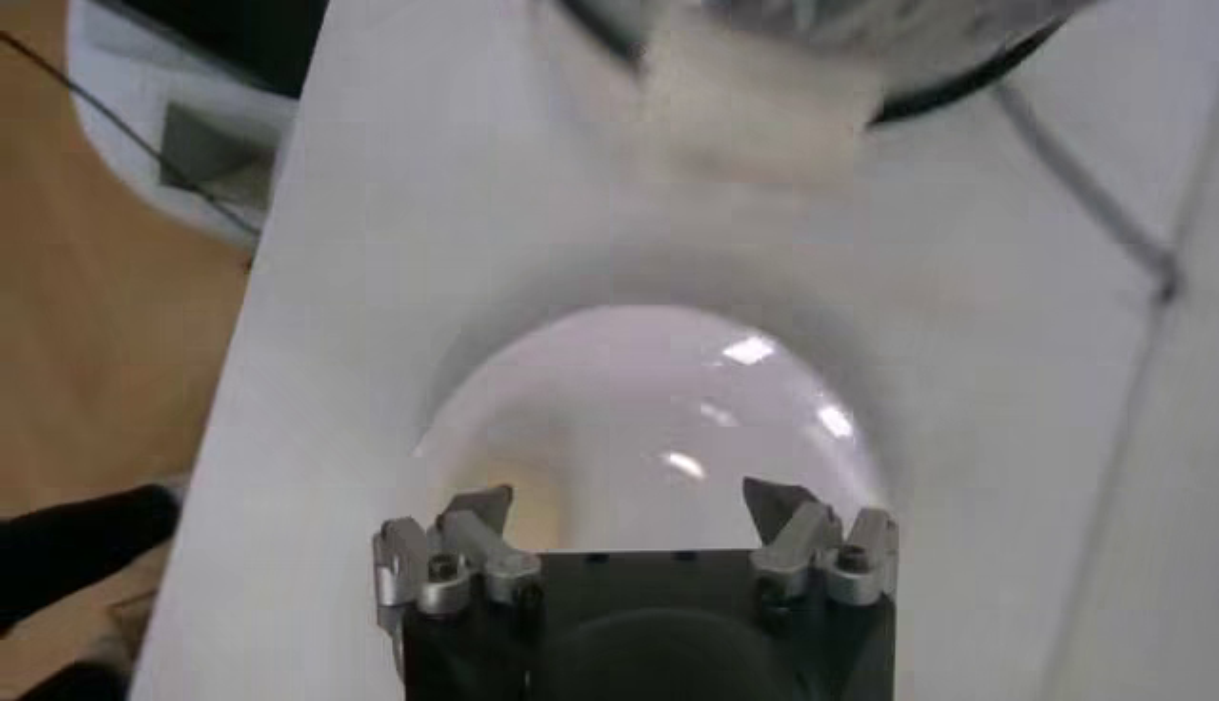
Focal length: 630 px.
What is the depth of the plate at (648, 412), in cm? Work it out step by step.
True size ≈ 27.0 cm
Edge pixels: (427, 432), (853, 424)
Apparent size = √((853 - 427)² + (432 - 424)²) = 426 px
Distance from the camera = focal length × true size / apparent size = 630 × 27.0 / 426 = 39.9 cm
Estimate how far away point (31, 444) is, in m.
1.17
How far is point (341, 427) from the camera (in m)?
0.41
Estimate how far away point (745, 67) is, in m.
0.22
